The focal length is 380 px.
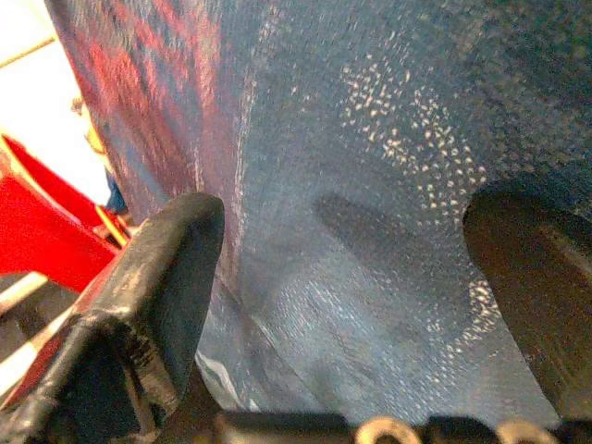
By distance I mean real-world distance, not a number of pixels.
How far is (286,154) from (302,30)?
4.7cm

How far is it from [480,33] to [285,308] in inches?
6.88

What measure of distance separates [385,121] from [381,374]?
0.131 meters

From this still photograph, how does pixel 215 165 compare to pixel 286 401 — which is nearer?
pixel 215 165

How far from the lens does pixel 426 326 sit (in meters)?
0.136

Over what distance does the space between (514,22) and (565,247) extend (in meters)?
0.044

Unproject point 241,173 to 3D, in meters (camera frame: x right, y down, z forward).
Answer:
(-0.026, -0.020, 0.171)

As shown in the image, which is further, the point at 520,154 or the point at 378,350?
the point at 378,350

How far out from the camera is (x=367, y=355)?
0.182 m

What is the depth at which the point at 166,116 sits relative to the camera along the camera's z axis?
210 mm

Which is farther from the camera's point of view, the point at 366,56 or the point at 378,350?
the point at 378,350

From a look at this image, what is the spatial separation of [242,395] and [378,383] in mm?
244

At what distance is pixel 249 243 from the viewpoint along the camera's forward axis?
7.89 inches

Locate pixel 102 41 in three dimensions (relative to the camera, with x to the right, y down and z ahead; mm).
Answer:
(-119, -107, 223)

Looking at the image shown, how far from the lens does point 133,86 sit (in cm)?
22.4

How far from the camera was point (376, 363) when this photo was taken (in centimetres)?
18.0

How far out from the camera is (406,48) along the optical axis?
0.288 ft

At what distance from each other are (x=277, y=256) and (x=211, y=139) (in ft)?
0.219

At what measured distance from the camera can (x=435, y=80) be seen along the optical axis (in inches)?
3.44

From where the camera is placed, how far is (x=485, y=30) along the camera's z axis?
0.075m

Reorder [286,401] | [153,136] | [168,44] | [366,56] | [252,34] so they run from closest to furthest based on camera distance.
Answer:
[366,56] < [252,34] < [168,44] < [153,136] < [286,401]

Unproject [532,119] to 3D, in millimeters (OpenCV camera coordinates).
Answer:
(50, -21, 79)

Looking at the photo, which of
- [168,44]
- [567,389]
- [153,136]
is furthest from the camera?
[153,136]
